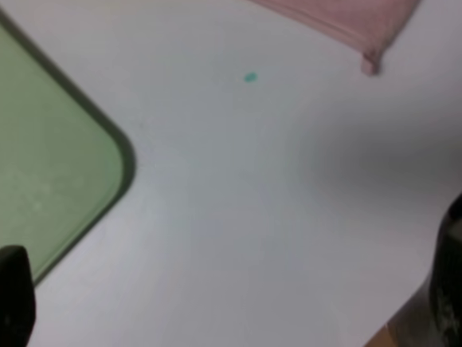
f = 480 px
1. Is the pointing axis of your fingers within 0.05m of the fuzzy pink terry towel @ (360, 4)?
No.
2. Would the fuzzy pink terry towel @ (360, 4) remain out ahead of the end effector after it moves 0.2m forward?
Yes.
